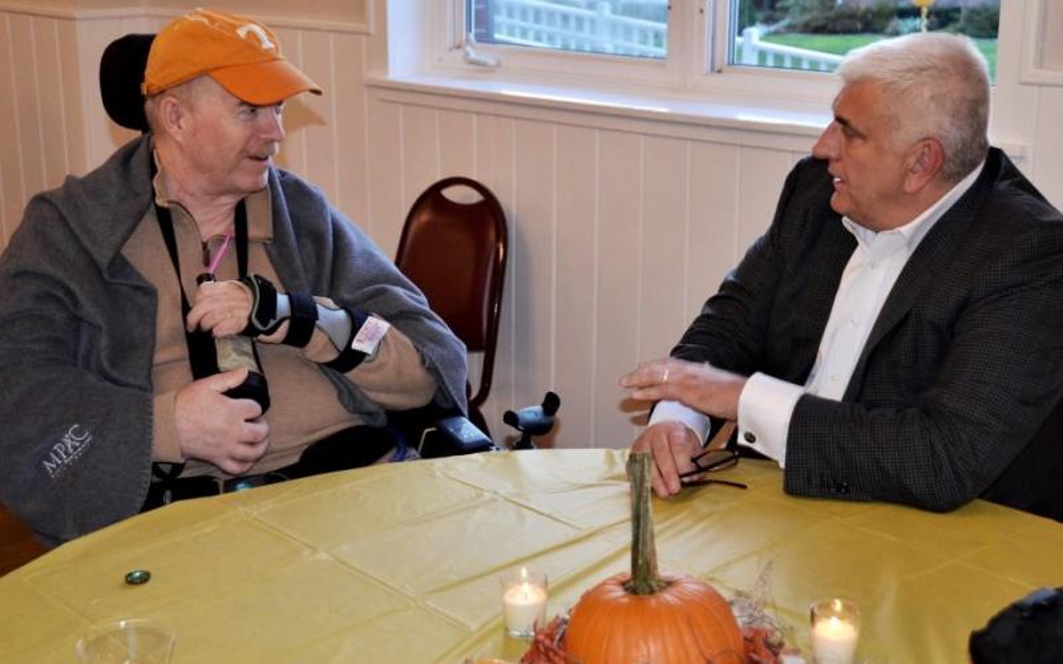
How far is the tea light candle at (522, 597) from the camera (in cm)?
154.9
